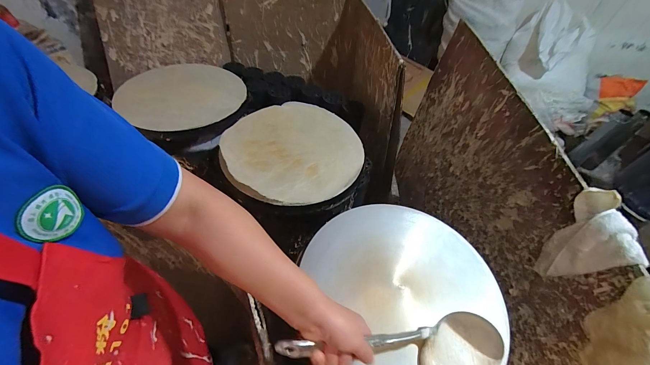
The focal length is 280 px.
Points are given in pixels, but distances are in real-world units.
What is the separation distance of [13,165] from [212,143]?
27.75 inches

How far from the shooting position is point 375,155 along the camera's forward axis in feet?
4.66

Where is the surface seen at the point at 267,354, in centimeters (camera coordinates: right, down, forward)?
(-10.9, 32.4, 52.1)

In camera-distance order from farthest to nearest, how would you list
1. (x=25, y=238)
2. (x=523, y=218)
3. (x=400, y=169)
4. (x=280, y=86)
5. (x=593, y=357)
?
(x=400, y=169) → (x=280, y=86) → (x=523, y=218) → (x=593, y=357) → (x=25, y=238)

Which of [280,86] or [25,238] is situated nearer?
[25,238]

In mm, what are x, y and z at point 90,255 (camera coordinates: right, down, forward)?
(-212, 66, 249)

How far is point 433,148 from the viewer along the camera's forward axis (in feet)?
4.06

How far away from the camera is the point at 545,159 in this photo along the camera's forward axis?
653 mm

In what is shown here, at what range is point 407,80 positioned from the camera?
8.638 feet

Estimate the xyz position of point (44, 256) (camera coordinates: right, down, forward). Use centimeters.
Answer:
(-21.4, 5.6, 21.0)

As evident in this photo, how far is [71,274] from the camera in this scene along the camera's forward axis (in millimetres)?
231

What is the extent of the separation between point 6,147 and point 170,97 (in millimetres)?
763

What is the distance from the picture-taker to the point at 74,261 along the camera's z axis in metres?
0.23

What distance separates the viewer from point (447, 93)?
1.20m

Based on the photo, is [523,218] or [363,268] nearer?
[363,268]

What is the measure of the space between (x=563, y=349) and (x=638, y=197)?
1.35m

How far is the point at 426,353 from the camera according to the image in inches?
17.28

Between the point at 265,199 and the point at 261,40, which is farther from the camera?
the point at 261,40

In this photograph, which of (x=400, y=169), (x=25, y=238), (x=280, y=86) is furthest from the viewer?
(x=400, y=169)

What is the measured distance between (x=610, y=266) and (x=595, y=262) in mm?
19

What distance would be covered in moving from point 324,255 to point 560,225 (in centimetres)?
50.3

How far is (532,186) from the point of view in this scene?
67.4 cm

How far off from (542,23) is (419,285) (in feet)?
8.16
